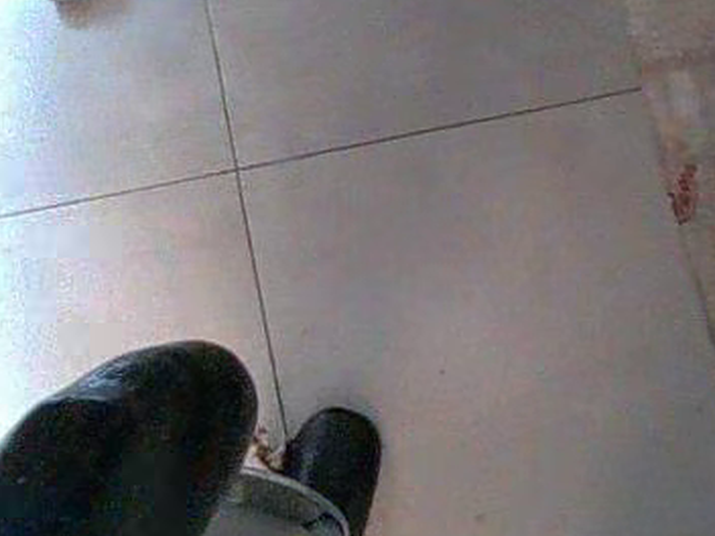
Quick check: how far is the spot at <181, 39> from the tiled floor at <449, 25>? ~8.7 inches
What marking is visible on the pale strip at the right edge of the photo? A reddish-brown mark
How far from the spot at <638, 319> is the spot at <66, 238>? ~18.3 inches
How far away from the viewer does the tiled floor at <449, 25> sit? ~26.9 inches
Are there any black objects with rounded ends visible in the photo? Yes, there are two black objects with rounded ends near the bottom.
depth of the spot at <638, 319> ~25.3 inches
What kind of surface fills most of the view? A pale tiled floor
